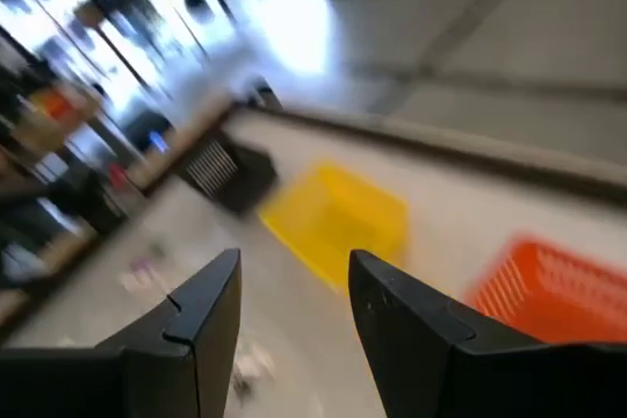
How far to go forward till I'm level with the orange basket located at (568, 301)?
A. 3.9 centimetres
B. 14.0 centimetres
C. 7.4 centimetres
B
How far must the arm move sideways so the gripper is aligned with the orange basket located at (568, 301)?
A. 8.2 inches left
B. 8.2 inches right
B
